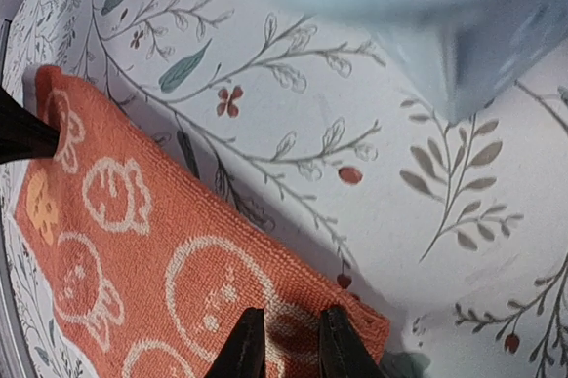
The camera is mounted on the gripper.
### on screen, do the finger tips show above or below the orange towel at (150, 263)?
Below.

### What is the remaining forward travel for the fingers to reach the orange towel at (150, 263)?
3.1 cm.

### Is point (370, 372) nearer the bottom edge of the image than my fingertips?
Yes.

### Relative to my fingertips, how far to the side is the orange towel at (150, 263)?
Left by 5.8 cm.

